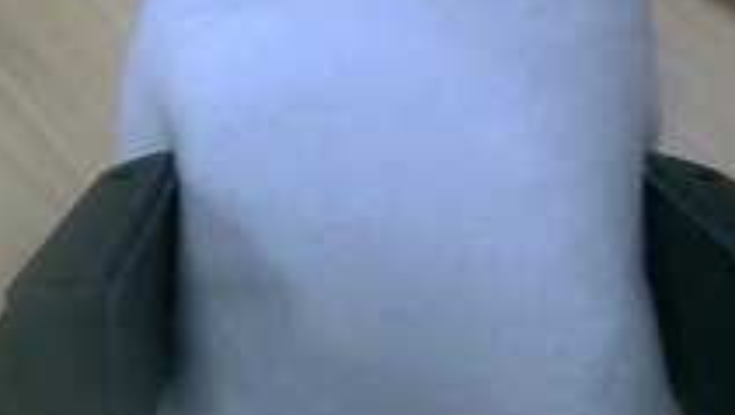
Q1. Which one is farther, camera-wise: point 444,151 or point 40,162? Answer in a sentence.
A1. Between point 444,151 and point 40,162, the greater distance from the camera belongs to point 40,162.

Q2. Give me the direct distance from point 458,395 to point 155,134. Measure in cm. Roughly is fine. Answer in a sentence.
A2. The segment joining point 458,395 and point 155,134 has a length of 5 centimetres.

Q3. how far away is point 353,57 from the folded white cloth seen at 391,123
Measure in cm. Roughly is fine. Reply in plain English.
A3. Straight-line distance, the folded white cloth seen at 391,123 to point 353,57: 1 centimetre.

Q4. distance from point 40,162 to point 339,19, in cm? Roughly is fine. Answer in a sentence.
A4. From point 40,162 to point 339,19 it is 7 centimetres.

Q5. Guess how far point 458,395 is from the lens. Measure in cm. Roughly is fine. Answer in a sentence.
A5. Point 458,395 has a depth from the camera of 8 centimetres.

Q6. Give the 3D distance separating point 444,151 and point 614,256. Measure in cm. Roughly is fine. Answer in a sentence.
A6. Going straight from point 444,151 to point 614,256 covers 2 centimetres.

